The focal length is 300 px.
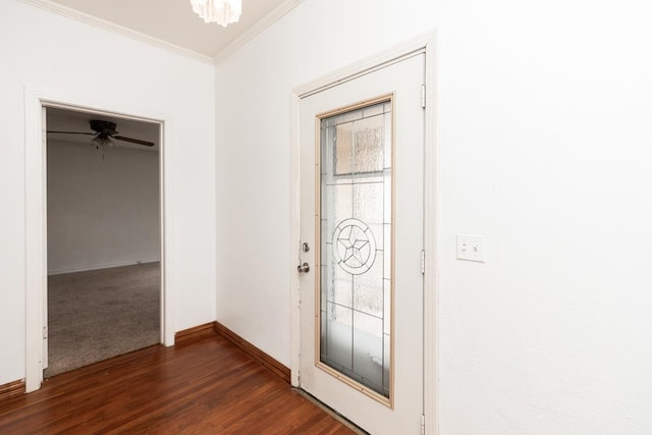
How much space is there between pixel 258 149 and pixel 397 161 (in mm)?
1436

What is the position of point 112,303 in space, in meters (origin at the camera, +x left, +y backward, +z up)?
(2.88, -4.11, -1.16)

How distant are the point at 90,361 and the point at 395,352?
2.60 m

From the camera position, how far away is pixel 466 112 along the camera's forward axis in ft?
4.49

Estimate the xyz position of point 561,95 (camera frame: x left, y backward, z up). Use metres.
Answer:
(-0.88, -1.13, 0.46)

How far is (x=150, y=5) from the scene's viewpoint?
2.28 m

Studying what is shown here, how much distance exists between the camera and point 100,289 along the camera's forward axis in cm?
480

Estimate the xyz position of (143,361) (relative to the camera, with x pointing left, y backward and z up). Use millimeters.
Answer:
(1571, -2617, -1234)

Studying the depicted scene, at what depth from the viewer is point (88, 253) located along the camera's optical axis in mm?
6371

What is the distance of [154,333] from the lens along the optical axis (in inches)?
123

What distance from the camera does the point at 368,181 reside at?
5.83 feet

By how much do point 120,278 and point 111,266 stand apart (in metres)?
1.46

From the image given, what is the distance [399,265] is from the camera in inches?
63.3

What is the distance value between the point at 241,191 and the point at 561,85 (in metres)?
2.39

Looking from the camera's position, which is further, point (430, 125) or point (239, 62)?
point (239, 62)

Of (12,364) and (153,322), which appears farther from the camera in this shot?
(153,322)

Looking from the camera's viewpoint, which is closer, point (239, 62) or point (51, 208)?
point (239, 62)

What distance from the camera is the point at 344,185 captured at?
191cm

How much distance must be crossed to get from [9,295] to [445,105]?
307 cm

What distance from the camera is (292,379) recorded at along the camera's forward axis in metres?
2.23

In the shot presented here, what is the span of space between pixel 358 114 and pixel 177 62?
2.16 metres

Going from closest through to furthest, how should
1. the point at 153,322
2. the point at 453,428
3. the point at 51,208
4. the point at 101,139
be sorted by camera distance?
1. the point at 453,428
2. the point at 153,322
3. the point at 101,139
4. the point at 51,208

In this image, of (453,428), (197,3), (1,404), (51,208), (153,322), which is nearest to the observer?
(197,3)
